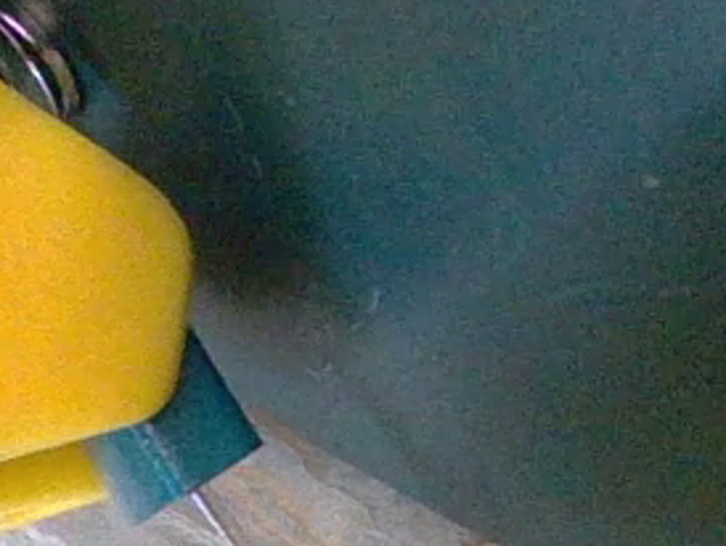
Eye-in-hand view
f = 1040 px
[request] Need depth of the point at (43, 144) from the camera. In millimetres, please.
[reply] 65
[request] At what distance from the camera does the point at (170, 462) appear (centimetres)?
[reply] 7.4
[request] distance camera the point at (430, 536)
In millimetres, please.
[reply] 136
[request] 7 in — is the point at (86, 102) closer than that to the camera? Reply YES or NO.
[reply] YES
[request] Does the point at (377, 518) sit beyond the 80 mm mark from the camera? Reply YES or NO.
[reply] YES
